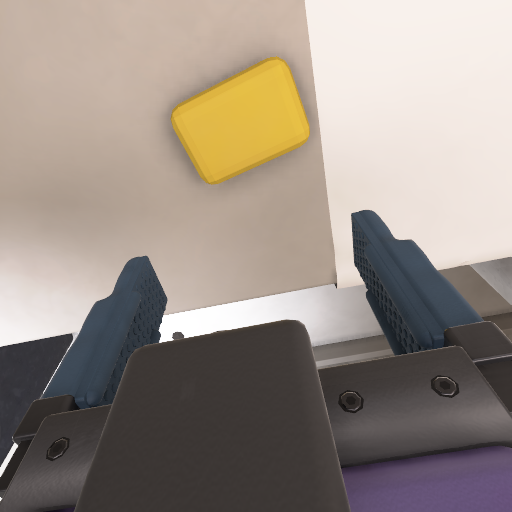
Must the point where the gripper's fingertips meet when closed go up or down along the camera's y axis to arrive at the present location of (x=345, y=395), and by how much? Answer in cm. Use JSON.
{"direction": "down", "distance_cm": 2.6}

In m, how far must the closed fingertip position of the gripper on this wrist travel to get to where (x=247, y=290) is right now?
0.33

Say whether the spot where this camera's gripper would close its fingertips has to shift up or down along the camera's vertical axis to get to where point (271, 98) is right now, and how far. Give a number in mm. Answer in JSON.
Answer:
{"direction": "up", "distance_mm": 151}

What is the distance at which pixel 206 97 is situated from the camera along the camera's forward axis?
12.48 inches

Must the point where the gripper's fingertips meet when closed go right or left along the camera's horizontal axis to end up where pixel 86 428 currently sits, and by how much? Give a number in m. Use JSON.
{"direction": "left", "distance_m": 0.035}

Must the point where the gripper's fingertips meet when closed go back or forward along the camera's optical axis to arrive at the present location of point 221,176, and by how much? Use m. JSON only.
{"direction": "forward", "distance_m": 0.197}

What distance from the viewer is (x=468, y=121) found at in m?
0.37

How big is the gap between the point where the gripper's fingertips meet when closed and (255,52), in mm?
260

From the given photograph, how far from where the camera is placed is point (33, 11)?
0.987ft

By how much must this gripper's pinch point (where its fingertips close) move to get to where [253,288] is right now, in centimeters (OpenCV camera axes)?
(-0.2, 4.6, 32.2)

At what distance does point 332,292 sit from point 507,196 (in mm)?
1118

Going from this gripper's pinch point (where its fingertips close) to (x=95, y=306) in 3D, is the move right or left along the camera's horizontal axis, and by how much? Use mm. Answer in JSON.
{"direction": "left", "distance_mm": 60}

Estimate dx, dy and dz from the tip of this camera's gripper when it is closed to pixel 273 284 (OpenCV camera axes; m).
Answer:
(0.027, 0.040, 0.320)

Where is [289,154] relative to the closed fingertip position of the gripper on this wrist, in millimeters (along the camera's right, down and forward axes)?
(40, -117, 220)

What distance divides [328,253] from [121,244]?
0.906 ft

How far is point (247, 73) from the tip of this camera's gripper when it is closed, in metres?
0.23

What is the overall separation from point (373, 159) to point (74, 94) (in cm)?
33.0

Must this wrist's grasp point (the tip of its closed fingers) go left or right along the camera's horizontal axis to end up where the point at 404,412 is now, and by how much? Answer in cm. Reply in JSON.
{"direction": "right", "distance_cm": 2.8}

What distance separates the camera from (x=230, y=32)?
0.32 metres

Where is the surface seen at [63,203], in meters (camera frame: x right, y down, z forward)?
(-0.233, -0.064, 0.400)
